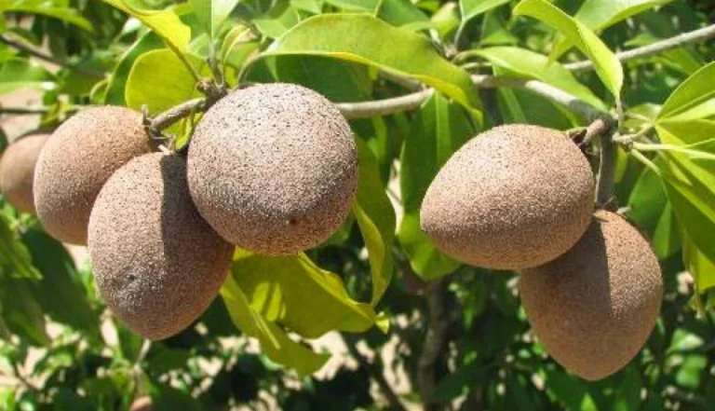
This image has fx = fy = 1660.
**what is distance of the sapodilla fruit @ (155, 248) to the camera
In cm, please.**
About 64.5 cm from the camera.

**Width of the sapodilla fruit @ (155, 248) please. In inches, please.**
Roughly 2.0 in.

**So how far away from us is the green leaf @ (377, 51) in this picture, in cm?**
70.0 cm from the camera.

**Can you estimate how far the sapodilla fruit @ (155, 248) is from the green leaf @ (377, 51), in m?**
It's about 0.131 m.

